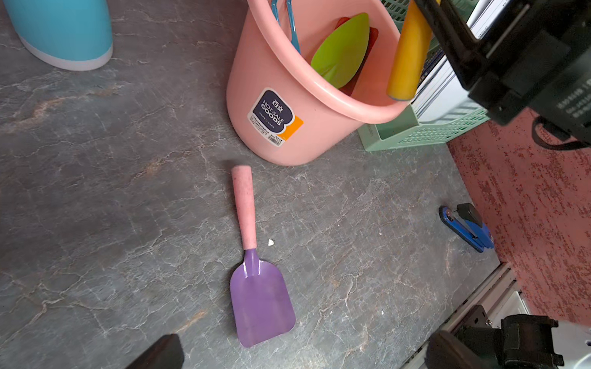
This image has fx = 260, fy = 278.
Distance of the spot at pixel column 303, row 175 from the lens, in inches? approximately 16.6 inches
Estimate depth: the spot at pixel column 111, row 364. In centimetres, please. approximately 23.3 centimetres
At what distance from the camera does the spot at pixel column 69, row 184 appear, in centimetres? approximately 26.9 centimetres
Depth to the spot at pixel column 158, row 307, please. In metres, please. approximately 0.266 metres
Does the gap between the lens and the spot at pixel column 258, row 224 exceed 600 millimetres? no
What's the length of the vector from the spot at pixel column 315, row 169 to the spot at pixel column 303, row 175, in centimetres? approximately 2.9 centimetres
